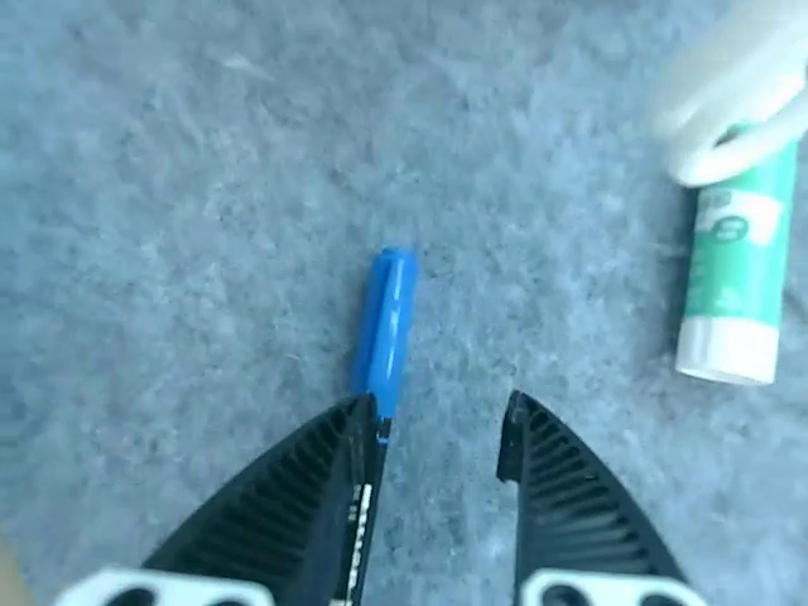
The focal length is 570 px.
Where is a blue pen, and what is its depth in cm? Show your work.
Position in the image: (385, 316)
Endpoints: (359, 326), (408, 336)
Span in the image = √((408 - 359)² + (336 - 326)²) = 50 px
True span ≈ 1.2 cm
Depth = focal length × true span / span in the image = 570 × 1.2 / 50 = 13.7 cm
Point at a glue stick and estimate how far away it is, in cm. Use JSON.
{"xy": [730, 264], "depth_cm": 13.2}
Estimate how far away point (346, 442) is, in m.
0.109
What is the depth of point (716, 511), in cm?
13.7
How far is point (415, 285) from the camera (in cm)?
14.8
